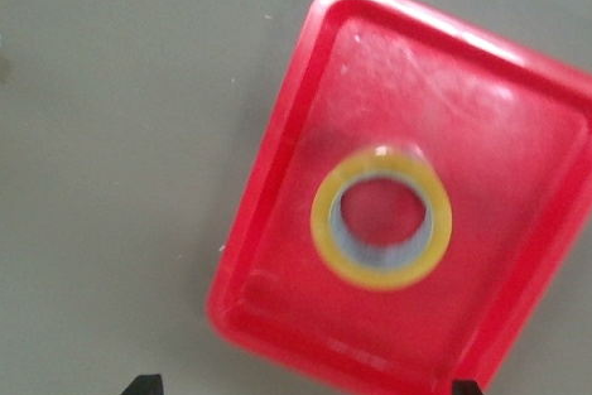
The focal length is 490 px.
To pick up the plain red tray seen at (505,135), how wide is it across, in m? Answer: Roughly 0.266 meters.
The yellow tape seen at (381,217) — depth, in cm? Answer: Roughly 43.7 centimeters.
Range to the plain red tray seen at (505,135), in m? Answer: Roughly 0.404 meters.
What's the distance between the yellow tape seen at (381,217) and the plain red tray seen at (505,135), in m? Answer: Roughly 0.126 meters.
